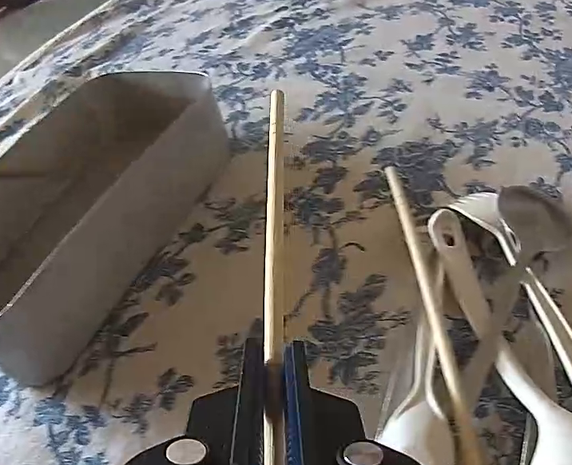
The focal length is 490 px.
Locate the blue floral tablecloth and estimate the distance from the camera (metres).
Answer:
(476, 71), 0.340 metres

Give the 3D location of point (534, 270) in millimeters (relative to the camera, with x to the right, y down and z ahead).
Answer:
(117, 18, 211)

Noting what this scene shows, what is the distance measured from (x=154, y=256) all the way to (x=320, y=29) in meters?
0.295

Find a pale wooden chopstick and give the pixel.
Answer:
(273, 208)

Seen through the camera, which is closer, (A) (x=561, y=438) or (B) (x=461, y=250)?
(A) (x=561, y=438)

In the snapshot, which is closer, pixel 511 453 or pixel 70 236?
pixel 511 453

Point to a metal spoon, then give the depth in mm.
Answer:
(539, 216), 220 mm

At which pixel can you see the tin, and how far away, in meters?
(148, 208), 0.252 meters

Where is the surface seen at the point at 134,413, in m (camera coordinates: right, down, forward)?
(-0.066, 0.079, 0.199)

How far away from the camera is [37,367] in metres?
0.208

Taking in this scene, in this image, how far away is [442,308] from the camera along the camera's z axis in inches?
8.19

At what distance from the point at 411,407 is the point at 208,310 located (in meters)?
0.110

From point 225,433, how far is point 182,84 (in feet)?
0.899

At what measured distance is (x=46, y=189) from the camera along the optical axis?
31.8cm

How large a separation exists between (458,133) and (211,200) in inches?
6.27

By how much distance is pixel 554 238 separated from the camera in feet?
0.708

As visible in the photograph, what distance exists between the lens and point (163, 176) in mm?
257

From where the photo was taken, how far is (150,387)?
20.7cm

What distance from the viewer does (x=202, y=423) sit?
3.43 inches

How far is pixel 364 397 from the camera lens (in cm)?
18.7

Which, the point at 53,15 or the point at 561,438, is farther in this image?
the point at 53,15
